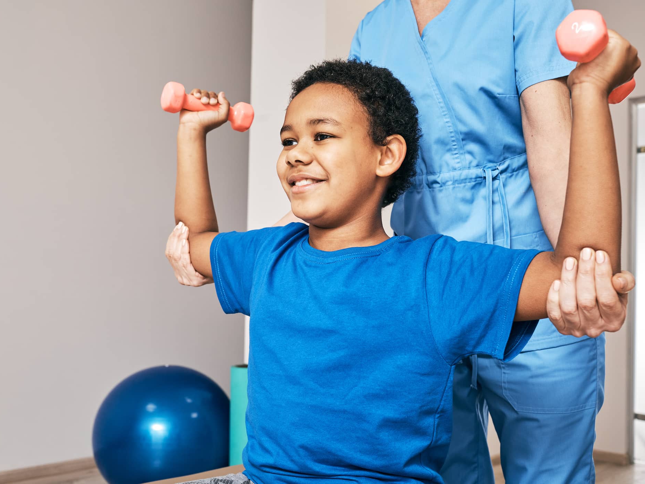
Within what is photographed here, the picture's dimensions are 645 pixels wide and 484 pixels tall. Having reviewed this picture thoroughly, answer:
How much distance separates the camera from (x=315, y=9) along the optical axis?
208 cm

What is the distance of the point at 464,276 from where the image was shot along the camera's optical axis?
2.40 ft

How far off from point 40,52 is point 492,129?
8.31ft

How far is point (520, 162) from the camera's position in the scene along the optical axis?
0.93 m

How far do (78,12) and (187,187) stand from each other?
231 centimetres

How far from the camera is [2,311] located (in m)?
2.61

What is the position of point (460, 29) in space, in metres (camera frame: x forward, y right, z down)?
(0.94, 0.21, -0.33)

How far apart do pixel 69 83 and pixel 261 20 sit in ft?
3.70

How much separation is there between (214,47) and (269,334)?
3022 mm

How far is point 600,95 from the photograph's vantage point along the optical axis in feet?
2.05

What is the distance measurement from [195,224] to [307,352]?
1.23ft

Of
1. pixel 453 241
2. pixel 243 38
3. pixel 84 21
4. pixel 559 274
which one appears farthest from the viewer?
pixel 243 38

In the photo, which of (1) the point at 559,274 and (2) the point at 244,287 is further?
(2) the point at 244,287

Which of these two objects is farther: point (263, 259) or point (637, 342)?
point (637, 342)

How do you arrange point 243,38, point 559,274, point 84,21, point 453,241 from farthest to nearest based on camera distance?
1. point 243,38
2. point 84,21
3. point 453,241
4. point 559,274

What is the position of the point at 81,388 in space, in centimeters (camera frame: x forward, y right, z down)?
(287, -116, 71)

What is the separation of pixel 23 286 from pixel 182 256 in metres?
1.98

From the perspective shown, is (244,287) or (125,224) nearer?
(244,287)

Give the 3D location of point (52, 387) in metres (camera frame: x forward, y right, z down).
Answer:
(2.77, -1.26, 0.68)

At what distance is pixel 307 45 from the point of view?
6.94 feet

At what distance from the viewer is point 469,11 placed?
943 mm

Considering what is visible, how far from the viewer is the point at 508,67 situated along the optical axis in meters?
0.90

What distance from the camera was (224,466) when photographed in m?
1.93
